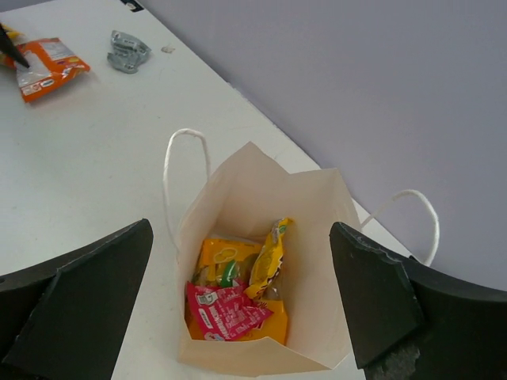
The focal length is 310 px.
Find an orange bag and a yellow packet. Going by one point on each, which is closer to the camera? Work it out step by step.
Orange bag: pixel (53, 62), depth: about 59.4 cm
Yellow packet: pixel (266, 268), depth: about 41.7 cm
Comparison: 41.7 < 59.4
Closer to the camera: yellow packet
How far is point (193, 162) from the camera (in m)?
0.612
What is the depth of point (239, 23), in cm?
62.3
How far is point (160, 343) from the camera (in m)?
0.447
